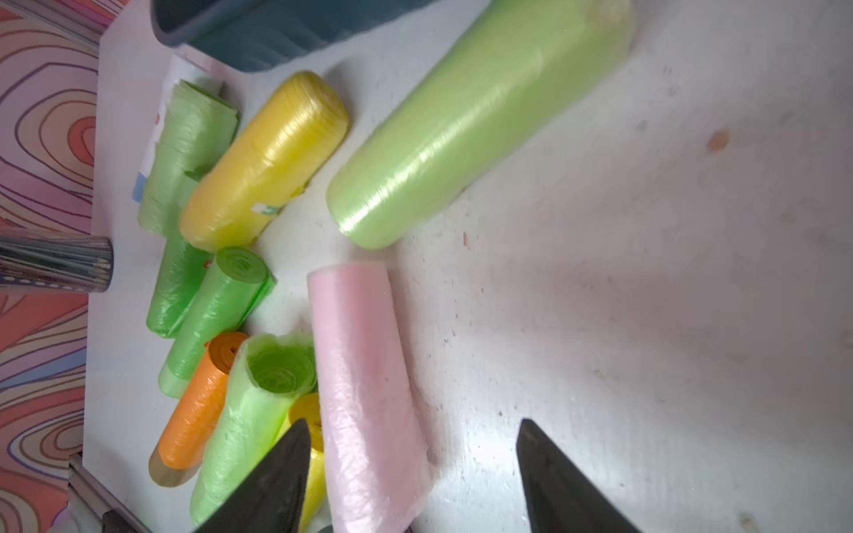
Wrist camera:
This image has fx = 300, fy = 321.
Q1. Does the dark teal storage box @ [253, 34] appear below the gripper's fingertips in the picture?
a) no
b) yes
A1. a)

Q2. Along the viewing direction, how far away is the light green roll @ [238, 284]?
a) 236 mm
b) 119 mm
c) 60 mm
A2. a)

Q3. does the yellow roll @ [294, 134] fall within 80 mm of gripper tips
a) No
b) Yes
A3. a)

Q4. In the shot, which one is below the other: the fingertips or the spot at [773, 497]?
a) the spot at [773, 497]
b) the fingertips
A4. a)

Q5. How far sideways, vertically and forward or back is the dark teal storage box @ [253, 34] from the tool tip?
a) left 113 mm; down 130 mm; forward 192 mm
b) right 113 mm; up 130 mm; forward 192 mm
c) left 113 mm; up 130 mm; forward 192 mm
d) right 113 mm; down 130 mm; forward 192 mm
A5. c)

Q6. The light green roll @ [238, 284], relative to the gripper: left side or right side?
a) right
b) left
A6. b)

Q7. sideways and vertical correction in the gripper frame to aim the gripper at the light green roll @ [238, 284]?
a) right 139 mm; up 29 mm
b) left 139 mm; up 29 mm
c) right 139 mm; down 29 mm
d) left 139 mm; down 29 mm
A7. d)

